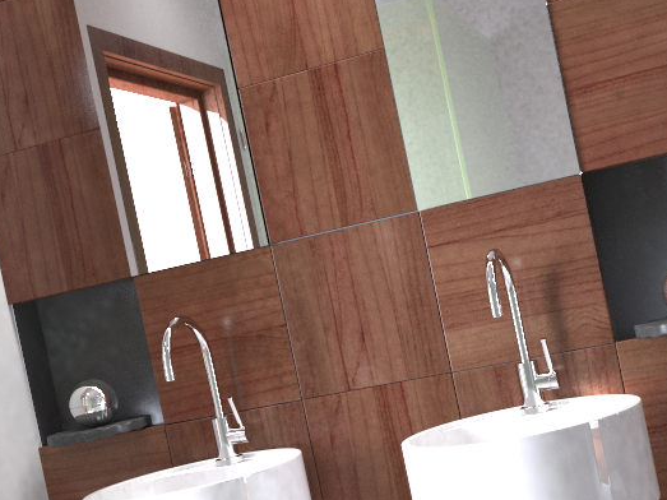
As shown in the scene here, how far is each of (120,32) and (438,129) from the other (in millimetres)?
707

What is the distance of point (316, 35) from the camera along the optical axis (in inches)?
88.4

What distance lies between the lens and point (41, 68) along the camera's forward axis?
2.45m

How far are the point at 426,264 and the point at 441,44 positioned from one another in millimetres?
418

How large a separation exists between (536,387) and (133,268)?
2.90ft

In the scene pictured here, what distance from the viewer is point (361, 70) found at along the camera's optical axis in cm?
222

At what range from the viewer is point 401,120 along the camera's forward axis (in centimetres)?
219

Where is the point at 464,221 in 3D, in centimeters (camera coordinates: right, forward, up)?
(25, 215, 5)

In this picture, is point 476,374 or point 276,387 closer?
point 476,374

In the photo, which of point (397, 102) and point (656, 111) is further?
point (397, 102)

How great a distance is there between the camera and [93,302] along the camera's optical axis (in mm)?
2555

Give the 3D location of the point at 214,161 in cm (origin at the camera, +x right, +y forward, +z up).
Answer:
(-24, 232, 18)

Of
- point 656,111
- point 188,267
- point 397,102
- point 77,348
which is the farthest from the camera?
point 77,348

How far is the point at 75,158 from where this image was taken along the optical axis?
243cm

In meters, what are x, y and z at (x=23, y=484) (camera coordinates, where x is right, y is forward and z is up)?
(-0.66, 2.40, -0.50)

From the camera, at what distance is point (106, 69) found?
240 centimetres

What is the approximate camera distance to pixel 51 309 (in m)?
2.59

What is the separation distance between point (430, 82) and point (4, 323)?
1.06 metres

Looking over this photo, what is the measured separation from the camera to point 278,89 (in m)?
2.27

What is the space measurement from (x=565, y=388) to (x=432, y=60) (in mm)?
668

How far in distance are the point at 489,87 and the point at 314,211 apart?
418 mm

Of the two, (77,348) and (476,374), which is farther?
(77,348)

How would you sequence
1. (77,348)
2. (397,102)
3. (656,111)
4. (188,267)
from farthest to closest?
(77,348) → (188,267) → (397,102) → (656,111)
